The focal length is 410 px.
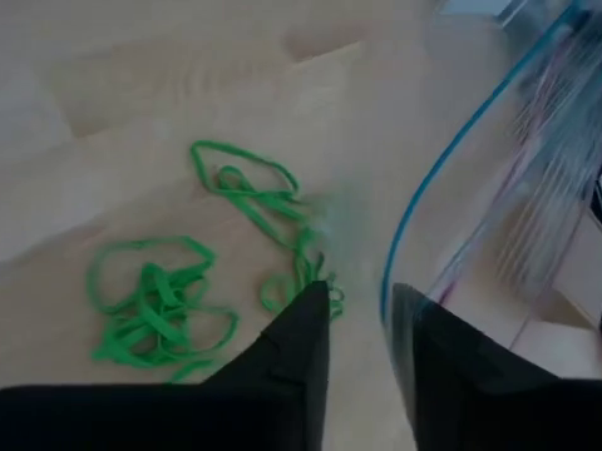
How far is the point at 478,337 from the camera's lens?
0.229ft

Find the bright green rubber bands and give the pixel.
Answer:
[156, 307]

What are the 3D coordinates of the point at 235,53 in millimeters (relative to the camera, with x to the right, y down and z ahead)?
(-45, -118, 281)

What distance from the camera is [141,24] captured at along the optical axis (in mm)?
251

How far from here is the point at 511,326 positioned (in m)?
0.419

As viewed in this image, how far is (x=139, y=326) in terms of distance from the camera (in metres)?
0.237

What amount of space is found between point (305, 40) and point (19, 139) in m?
0.202

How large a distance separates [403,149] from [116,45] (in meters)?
0.232

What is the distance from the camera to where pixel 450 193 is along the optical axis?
384 millimetres

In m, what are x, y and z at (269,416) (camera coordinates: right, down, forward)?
(-0.003, 0.021, 0.045)

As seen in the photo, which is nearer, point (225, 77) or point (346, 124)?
point (225, 77)

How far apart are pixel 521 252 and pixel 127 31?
419 mm

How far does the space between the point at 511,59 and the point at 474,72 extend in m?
0.074

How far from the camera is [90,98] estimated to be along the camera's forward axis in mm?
234

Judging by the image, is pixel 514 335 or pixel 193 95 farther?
pixel 514 335

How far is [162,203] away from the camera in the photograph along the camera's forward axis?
251mm

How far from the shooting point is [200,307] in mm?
258

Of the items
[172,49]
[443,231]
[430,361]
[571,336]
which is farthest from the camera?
[571,336]
